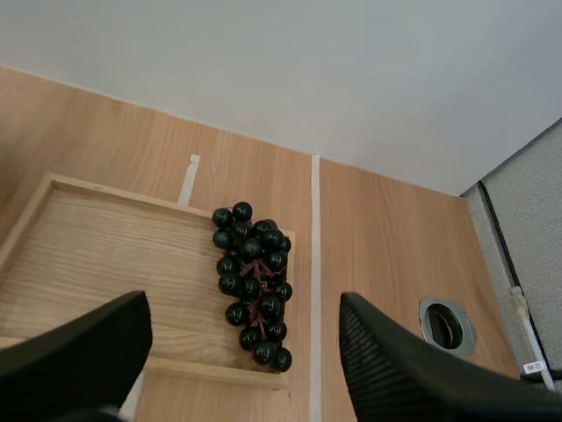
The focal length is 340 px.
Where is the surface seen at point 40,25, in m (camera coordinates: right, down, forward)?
(-0.258, -0.201, 0.360)

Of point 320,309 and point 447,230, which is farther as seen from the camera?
point 447,230

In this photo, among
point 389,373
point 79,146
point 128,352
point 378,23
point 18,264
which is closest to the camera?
point 389,373

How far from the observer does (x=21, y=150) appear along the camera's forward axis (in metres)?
0.357

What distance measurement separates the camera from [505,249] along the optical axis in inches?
18.73

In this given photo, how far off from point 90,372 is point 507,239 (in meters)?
0.536

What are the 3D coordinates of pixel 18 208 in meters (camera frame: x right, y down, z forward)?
(-0.255, -0.006, 0.325)

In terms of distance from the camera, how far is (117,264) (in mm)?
320

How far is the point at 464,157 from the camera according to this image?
0.487 m

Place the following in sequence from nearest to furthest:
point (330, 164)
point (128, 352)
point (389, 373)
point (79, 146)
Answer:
point (389, 373)
point (128, 352)
point (79, 146)
point (330, 164)

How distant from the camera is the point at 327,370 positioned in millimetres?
342

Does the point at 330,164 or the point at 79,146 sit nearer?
the point at 79,146

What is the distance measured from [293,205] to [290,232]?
61mm

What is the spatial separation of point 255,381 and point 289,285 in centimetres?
8.8

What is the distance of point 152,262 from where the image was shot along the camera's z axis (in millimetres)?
332

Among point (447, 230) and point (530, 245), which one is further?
point (447, 230)

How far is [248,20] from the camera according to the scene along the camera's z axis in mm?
341

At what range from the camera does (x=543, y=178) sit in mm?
440

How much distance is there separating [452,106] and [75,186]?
43.2 centimetres

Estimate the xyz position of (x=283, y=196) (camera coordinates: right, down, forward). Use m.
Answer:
(0.000, -0.023, 0.440)

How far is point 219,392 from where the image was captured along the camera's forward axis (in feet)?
0.982

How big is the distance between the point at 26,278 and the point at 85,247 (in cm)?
5.1

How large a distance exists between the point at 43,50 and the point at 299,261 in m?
0.378
